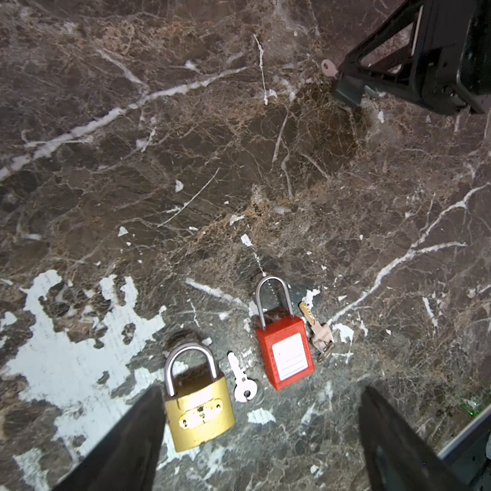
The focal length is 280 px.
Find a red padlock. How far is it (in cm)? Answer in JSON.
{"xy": [284, 346], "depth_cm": 22.8}
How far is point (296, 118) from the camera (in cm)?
25.2
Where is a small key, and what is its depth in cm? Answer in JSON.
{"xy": [246, 389], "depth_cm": 23.6}
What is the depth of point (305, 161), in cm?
25.6
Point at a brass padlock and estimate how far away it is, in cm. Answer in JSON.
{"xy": [200, 413], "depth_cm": 20.7}
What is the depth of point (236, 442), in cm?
23.5
